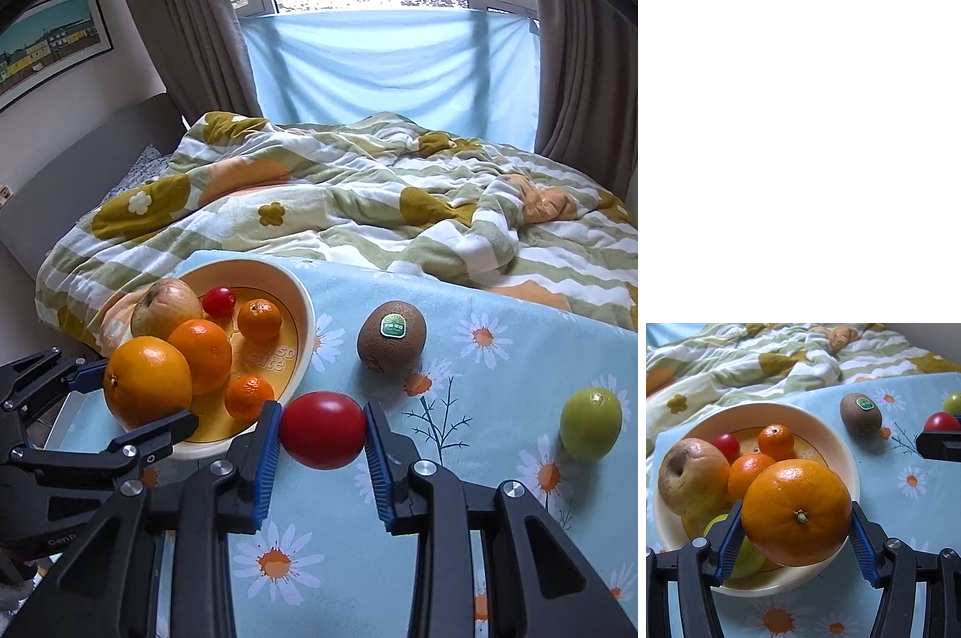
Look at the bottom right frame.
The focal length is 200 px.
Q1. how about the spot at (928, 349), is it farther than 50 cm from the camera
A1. yep

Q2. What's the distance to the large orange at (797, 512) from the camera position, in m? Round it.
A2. 0.08 m

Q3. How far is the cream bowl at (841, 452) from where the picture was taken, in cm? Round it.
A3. 19 cm

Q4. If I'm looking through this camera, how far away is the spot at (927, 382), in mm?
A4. 302 mm

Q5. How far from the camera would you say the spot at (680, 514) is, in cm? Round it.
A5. 14 cm

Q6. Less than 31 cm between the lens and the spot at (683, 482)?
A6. yep

